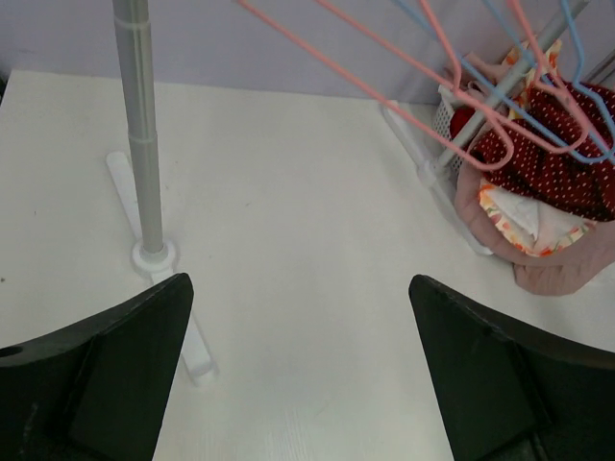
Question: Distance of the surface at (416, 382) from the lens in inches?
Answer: Its depth is about 21.0 inches.

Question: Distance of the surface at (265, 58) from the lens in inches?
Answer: Its depth is about 26.8 inches.

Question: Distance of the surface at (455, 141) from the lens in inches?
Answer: Its depth is about 25.6 inches.

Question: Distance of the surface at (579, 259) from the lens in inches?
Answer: Its depth is about 25.5 inches.

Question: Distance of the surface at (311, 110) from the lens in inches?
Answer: Its depth is about 29.5 inches.

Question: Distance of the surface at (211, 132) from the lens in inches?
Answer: Its depth is about 26.1 inches.

